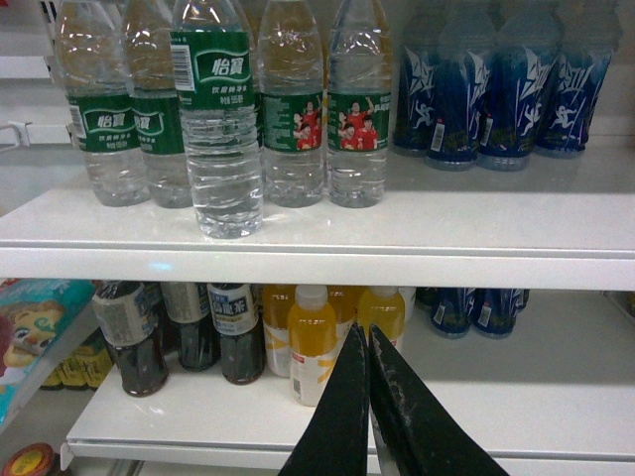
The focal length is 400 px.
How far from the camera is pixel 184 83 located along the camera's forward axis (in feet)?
0.97

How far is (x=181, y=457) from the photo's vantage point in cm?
51.5

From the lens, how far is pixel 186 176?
41.3 cm

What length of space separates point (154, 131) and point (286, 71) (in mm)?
140

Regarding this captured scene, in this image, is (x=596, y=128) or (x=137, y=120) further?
(x=596, y=128)

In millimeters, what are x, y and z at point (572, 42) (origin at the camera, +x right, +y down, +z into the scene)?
(322, -266, 510)

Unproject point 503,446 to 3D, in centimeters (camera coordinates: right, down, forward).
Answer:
(23.0, 25.8, 50.7)

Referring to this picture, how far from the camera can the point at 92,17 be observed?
35.9cm

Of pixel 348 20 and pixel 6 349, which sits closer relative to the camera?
pixel 348 20

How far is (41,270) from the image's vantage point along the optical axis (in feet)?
1.20

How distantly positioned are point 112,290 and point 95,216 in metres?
0.12

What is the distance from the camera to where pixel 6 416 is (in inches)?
18.00

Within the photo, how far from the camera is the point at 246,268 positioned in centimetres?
35.6

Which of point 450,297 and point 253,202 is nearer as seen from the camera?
point 253,202

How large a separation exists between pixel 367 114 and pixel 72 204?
13.36 inches

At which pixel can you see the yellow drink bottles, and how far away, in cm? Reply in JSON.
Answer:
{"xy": [313, 342], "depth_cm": 49.3}

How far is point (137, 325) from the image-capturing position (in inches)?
20.42

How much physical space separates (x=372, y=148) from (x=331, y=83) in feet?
0.24
